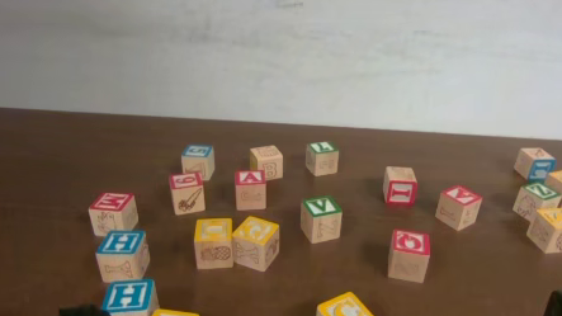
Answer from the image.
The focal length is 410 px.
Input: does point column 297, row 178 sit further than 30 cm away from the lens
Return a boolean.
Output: True
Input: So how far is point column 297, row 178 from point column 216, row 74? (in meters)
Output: Estimated: 0.220 m.
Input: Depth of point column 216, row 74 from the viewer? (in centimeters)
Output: I'd say 61.4 cm.
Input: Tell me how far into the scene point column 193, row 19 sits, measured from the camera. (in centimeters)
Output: About 58.1 cm.
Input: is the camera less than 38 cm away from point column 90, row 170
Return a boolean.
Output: False
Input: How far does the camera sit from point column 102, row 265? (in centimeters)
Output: The camera is 32.9 cm from point column 102, row 265.
